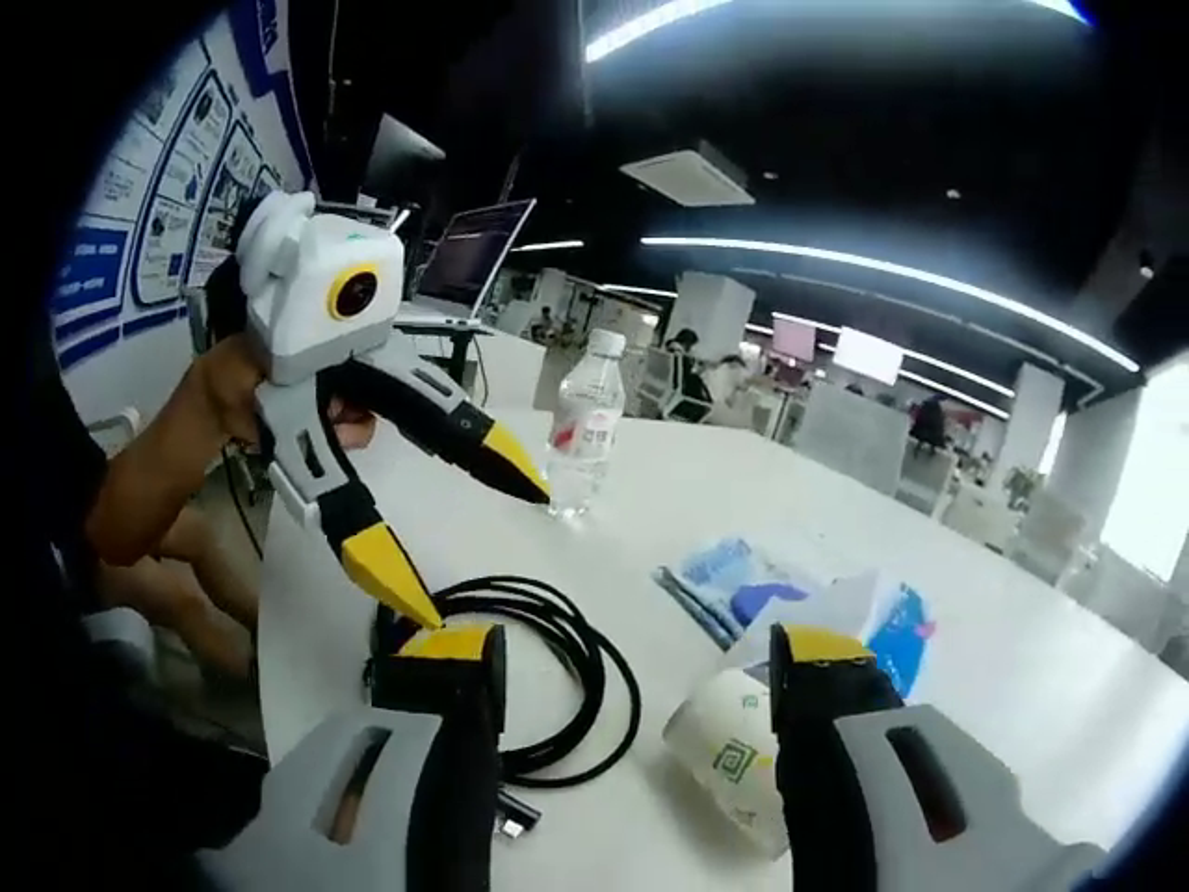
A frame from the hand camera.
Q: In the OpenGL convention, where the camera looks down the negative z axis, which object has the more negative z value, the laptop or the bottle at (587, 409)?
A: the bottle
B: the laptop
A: B
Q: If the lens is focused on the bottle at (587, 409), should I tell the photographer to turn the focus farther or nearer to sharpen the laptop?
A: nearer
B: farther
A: B
